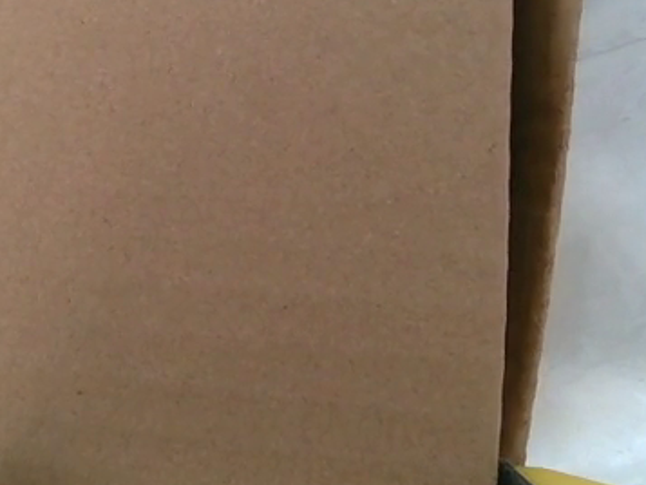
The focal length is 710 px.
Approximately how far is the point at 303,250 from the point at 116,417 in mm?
35

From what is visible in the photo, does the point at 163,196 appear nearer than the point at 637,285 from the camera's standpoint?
Yes

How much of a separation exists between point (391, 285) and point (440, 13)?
1.38 inches

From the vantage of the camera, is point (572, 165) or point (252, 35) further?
point (572, 165)

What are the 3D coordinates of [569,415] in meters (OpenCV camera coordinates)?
(0.055, 0.039, 0.171)

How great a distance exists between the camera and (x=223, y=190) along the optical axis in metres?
0.095

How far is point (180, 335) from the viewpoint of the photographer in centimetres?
9.5

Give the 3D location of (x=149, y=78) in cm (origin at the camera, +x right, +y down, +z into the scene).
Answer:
(-2.4, -2.3, 9.7)

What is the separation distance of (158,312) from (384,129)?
39mm

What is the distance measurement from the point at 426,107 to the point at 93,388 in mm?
58

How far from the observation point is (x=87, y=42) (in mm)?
98

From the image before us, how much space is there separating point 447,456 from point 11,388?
60 mm

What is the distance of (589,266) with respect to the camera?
16.6cm

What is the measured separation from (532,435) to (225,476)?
0.099 meters

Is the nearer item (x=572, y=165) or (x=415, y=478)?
(x=415, y=478)

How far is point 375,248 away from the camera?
0.305ft

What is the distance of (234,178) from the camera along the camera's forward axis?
0.095m

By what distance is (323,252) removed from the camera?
9.4 cm

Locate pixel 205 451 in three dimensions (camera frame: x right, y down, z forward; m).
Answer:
(-0.016, 0.028, 0.095)

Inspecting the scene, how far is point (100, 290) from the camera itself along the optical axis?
96 millimetres

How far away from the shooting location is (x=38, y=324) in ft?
0.316
